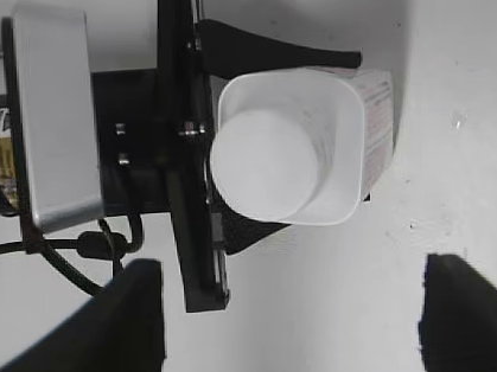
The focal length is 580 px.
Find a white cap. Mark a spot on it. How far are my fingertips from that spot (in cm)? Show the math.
Where the fingertips would meet: at (293, 299), depth: about 12.1 cm
White cap: at (263, 156), depth: about 18.5 cm
Ahead = object depth - fingertip depth = 18.5 - 12.1 = 6.4 cm
Right of the fingertips: about -1.0 cm
Down from the fingertips: about -3.2 cm
Straight-line distance = sqrt(ahead^2 + right^2 + down^2) = sqrt(6.4^2 + (-1.0)^2 + (-3.2)^2) = 7.2 cm
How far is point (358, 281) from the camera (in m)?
0.327
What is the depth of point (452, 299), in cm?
10.1
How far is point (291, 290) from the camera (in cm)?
34.2
